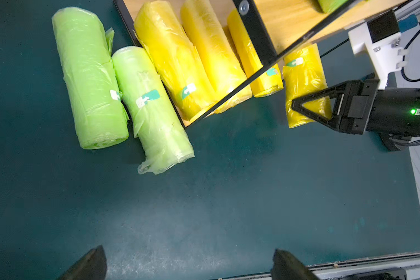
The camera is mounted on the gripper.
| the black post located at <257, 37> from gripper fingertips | 130 mm |
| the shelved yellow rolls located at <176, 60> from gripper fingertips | 200 mm |
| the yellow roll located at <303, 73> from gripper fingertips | 317 mm |
